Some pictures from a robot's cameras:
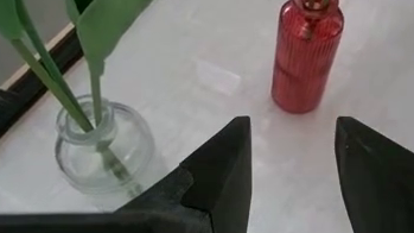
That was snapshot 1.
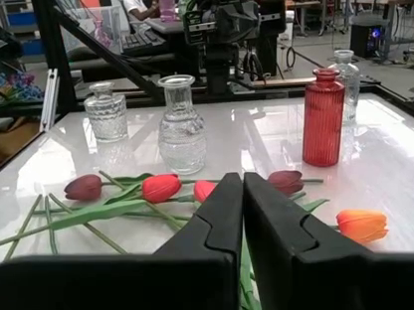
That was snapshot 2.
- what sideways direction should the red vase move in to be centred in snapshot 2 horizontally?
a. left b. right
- a
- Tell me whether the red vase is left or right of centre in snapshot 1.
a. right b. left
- a
